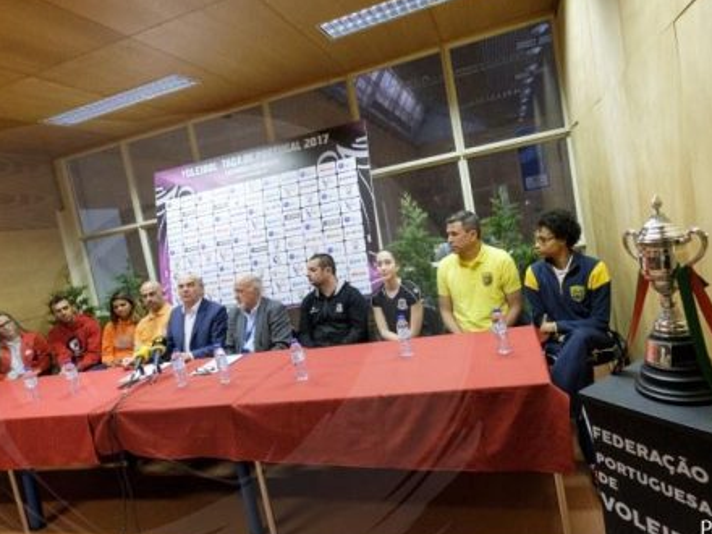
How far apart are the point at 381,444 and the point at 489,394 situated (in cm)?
45

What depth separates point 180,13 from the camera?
2.52 metres

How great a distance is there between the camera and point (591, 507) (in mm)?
1739

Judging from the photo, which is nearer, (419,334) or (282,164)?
(419,334)

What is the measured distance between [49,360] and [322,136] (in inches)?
112

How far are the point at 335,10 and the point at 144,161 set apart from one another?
2865mm

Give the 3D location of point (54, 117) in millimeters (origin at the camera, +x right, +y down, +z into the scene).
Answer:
(-2489, -1237, 3853)

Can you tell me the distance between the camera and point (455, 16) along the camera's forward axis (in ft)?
10.7

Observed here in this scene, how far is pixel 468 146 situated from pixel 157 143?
309cm

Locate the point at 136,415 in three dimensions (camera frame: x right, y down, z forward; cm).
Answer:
(-94, 64, 198)

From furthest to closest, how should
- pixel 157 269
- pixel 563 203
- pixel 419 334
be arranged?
pixel 157 269 > pixel 563 203 > pixel 419 334

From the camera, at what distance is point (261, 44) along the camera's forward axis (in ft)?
10.2

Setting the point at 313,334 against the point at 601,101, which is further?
the point at 313,334

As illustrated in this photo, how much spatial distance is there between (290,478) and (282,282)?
194 cm

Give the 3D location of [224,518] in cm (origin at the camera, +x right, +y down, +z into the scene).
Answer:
(-64, 123, 220)

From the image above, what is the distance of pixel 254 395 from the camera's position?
73.5 inches

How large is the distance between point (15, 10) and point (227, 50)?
3.83 feet

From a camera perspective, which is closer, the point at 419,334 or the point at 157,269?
the point at 419,334

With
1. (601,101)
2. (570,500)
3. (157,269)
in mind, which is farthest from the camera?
(157,269)

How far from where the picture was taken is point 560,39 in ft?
10.8

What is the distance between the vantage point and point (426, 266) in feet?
11.6

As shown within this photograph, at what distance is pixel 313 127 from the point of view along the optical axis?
13.1 ft

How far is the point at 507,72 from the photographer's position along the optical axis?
12.1ft
